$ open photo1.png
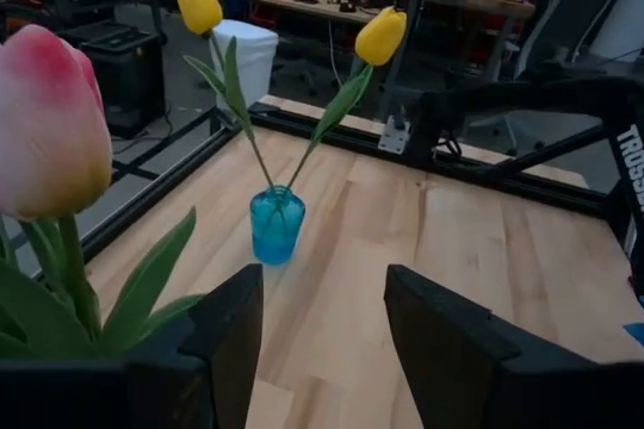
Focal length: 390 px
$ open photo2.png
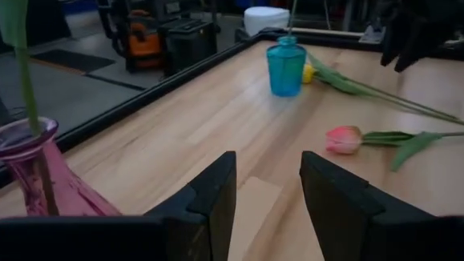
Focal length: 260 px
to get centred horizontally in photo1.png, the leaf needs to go right.
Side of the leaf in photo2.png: right.
